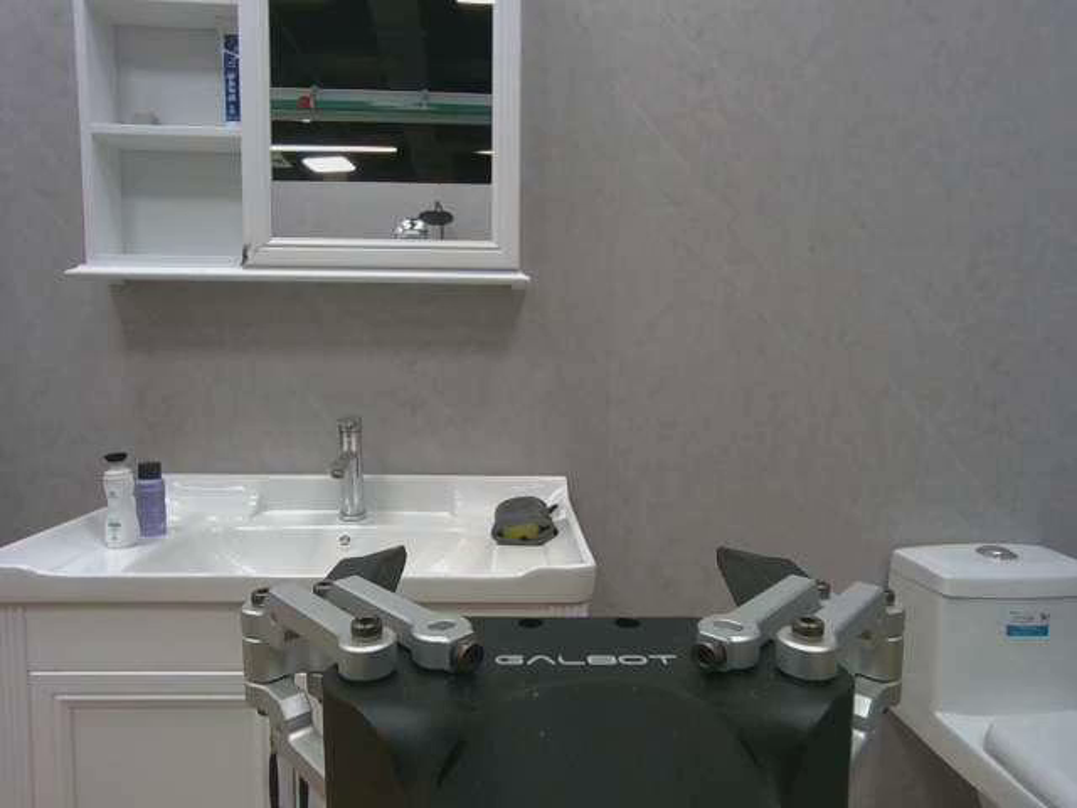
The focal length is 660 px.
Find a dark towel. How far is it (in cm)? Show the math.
Position in the image: (524, 522)
Opposite edges: (493, 520), (552, 520)
Apparent size = 552 - 493 = 59 px
Real size ~ 9.8 cm
Depth = focal length * real size / apparent size = 660 * 9.8 / 59 = 109.6 cm
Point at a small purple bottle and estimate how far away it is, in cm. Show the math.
Position in the image: (150, 499)
Opposite edges: (150, 462), (150, 537)
Apparent size = 537 - 462 = 75 px
Real size ~ 12.3 cm
Depth = focal length * real size / apparent size = 660 * 12.3 / 75 = 108.2 cm
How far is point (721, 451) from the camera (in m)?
1.308
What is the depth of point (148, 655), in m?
0.819
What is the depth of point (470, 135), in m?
1.148
